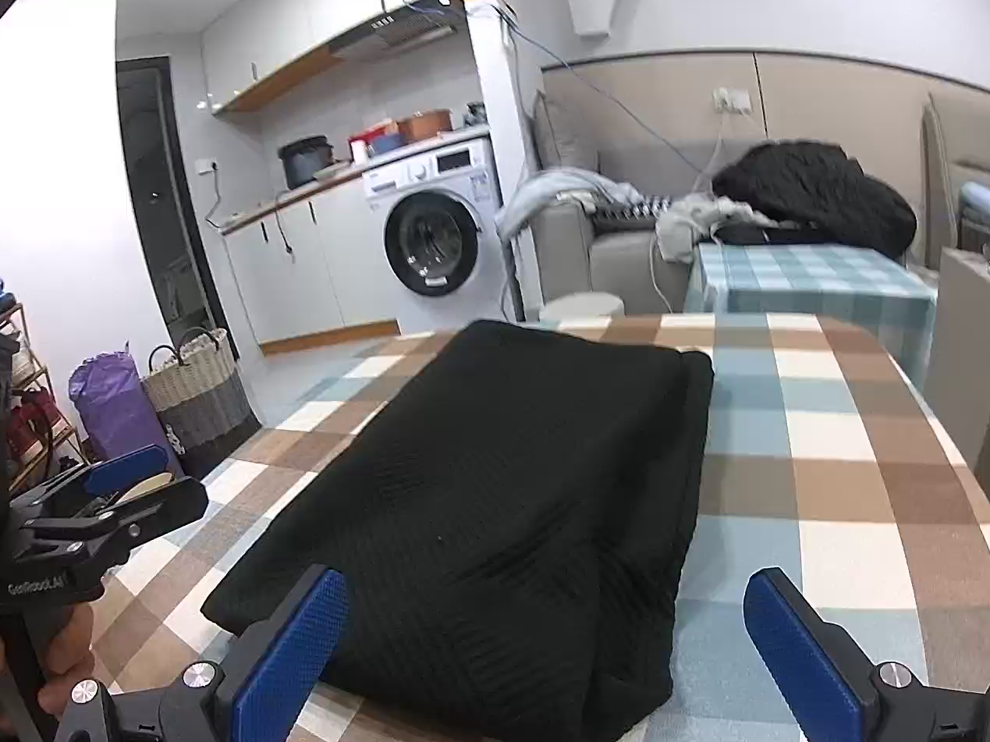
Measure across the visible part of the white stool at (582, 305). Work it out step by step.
Real size: about 30.2 cm
Edge pixels: (540, 310), (623, 302)
Size in pixels = sqrt((623 - 540)^2 + (310 - 302)^2) = 83 px
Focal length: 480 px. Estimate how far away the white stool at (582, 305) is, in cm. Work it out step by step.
Depth = focal length * real size / size in pixels = 480 * 30.2 / 83 = 174.7 cm
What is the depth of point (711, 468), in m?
0.296
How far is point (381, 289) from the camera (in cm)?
232.2
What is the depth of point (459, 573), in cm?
21.9
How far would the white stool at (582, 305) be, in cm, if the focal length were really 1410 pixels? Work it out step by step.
Depth = focal length * real size / size in pixels = 1410 * 30.2 / 83 = 513.0 cm
